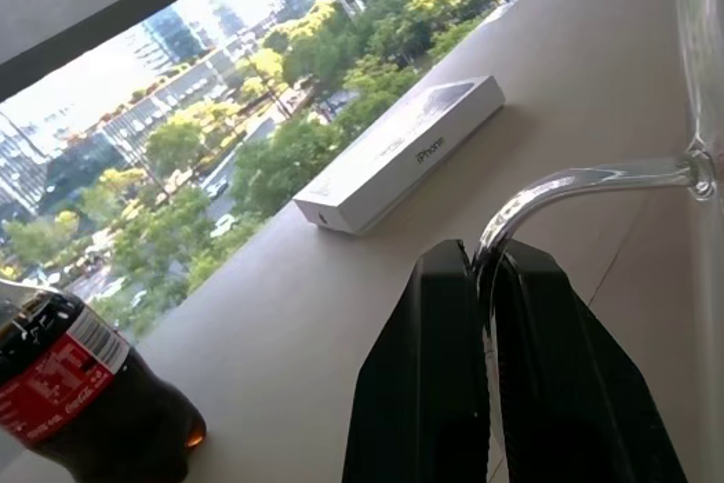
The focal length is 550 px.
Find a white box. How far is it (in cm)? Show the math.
Position in the image: (426, 124)
Opposite edges: (319, 224), (477, 77)
Span in the image = √((477 − 319)² + (224 − 77)²) = 216 px
Real span ≈ 17.7 cm
Depth = focal length × real span ÷ span in the image = 550 × 17.7 ÷ 216 = 45.1 cm
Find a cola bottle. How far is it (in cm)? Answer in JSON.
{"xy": [65, 384], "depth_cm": 24.9}
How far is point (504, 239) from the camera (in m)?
0.092
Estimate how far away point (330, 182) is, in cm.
44.4
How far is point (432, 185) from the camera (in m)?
0.397
